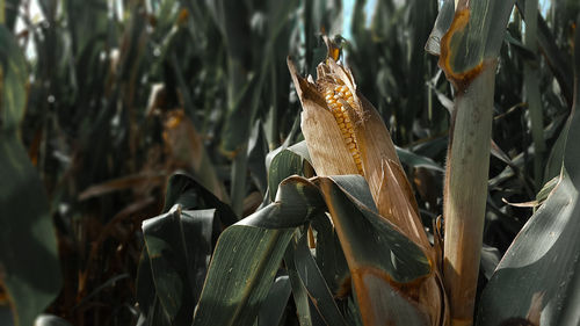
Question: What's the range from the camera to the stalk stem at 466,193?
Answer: 79.0 centimetres

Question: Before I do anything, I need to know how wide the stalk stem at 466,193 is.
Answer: 3.3 centimetres

